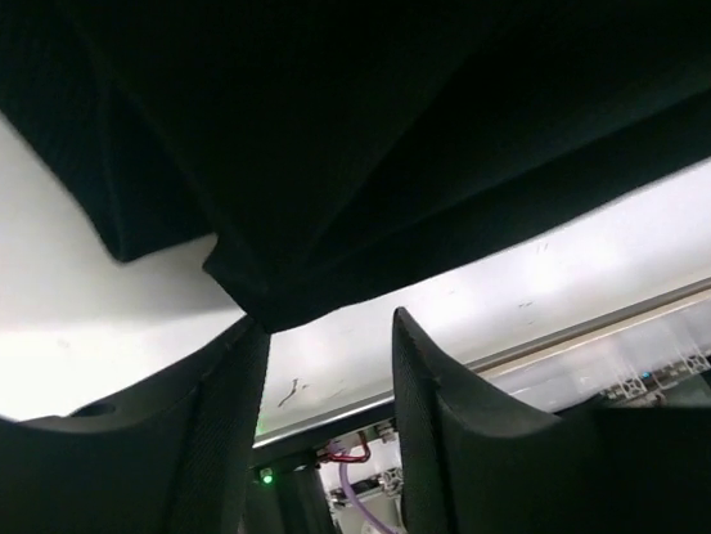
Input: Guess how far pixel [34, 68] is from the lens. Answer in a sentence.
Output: The depth of pixel [34, 68] is 3 in.
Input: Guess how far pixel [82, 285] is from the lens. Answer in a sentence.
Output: The depth of pixel [82, 285] is 5 in.
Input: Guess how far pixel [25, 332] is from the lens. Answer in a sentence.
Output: The depth of pixel [25, 332] is 5 in.
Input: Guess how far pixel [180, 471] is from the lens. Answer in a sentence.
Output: The depth of pixel [180, 471] is 3 in.
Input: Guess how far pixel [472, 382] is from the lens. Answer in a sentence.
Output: The depth of pixel [472, 382] is 4 in.
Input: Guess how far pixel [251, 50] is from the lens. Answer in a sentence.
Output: The depth of pixel [251, 50] is 3 in.
